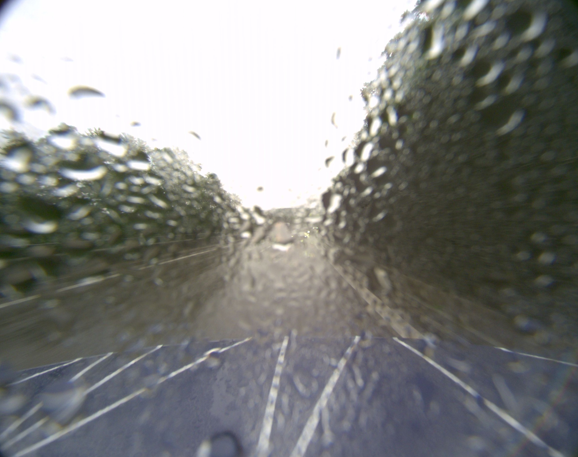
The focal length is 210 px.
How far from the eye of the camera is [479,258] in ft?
12.2

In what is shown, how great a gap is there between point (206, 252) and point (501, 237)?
15.8 metres

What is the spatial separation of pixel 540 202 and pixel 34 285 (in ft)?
39.3

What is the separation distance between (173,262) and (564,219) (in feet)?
42.3

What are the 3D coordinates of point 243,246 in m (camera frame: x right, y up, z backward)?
(-4.41, -1.70, -20.28)

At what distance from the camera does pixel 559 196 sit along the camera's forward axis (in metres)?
2.79

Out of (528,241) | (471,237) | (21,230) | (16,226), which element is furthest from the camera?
(21,230)

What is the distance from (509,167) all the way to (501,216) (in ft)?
2.71

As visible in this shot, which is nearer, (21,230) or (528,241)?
(528,241)

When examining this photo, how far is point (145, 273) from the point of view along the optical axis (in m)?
8.37

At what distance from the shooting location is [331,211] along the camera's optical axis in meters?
26.4

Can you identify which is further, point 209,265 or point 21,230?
point 21,230

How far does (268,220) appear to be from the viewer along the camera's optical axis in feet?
219

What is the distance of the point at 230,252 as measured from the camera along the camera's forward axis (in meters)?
15.4

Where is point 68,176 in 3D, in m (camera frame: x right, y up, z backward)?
(-17.49, 4.12, -16.59)

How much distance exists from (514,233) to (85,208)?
3155 centimetres

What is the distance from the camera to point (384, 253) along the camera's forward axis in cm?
738

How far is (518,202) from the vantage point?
10.9 ft

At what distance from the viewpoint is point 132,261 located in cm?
1033

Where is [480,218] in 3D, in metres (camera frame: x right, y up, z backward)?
(3.50, 0.18, -3.90)

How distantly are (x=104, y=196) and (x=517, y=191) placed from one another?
22.0 m

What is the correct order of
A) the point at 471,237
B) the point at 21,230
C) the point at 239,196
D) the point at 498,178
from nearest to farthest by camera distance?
the point at 498,178
the point at 471,237
the point at 21,230
the point at 239,196

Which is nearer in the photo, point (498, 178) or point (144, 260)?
point (498, 178)
